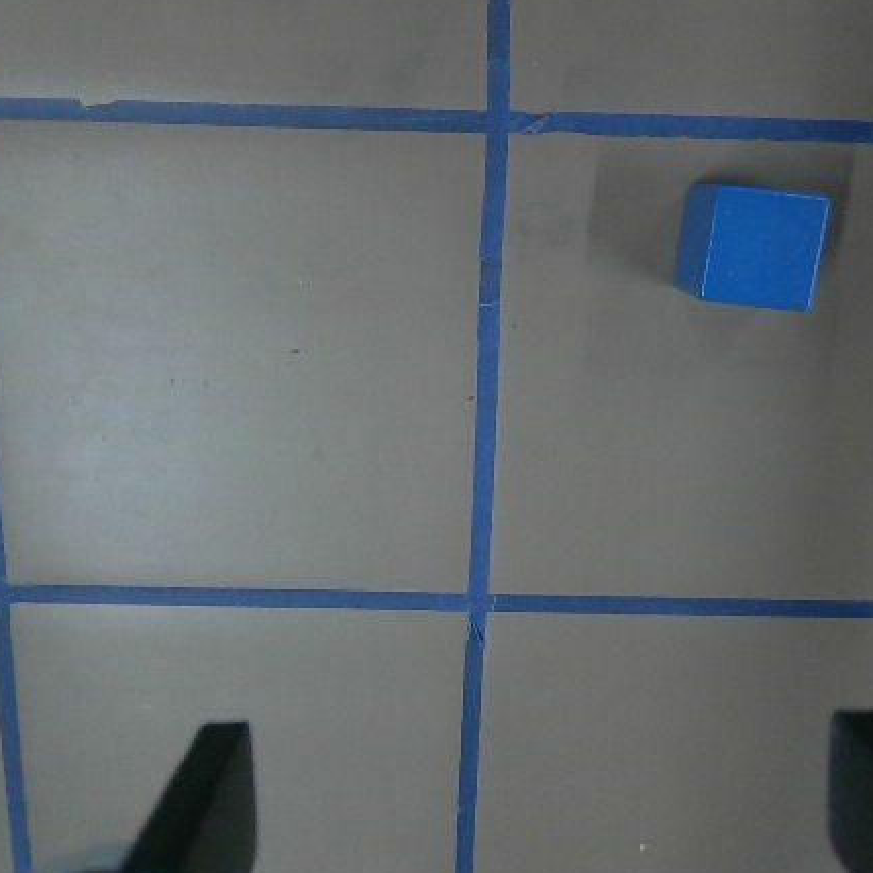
The width across the blue block at (753, 241) works out to 6.2 centimetres.
